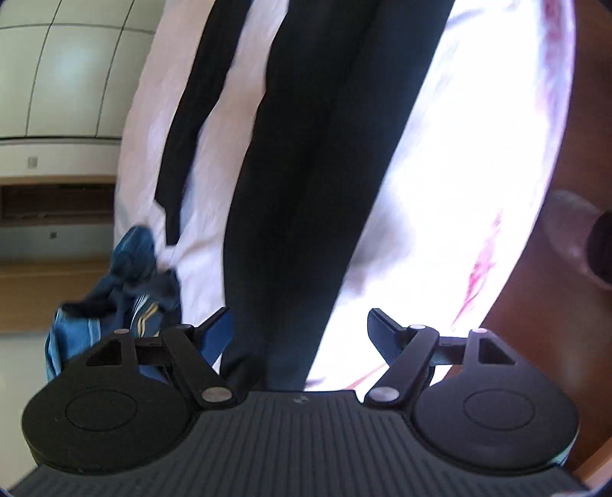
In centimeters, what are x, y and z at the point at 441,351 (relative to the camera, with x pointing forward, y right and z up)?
(9.3, 4.9, -3.7)

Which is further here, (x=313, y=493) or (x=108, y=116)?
(x=108, y=116)

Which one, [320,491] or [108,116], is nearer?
[320,491]

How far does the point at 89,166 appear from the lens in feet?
5.055

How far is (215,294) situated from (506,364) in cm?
34.1

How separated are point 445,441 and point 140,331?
0.491 m

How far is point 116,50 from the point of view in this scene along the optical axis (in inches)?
49.84

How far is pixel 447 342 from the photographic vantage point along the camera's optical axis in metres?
0.094

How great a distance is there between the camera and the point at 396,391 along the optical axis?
0.062 m

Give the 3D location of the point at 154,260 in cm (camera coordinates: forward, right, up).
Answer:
(62.7, -38.5, -2.1)

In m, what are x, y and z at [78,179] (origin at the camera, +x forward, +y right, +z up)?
(1.522, -1.709, 0.531)

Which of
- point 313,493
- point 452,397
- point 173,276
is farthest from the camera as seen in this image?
point 173,276

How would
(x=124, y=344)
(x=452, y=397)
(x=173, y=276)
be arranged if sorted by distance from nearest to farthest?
(x=452, y=397)
(x=124, y=344)
(x=173, y=276)

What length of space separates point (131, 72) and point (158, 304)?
197.7cm

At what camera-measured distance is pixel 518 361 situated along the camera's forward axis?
64 mm

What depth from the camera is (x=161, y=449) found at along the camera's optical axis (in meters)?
0.039

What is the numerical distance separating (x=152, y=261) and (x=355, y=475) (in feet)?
2.333

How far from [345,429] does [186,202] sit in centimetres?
45.3

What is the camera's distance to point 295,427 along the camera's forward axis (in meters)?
0.050

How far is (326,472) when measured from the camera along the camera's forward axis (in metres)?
0.038

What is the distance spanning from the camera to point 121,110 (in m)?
1.523

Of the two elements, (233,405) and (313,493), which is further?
(233,405)
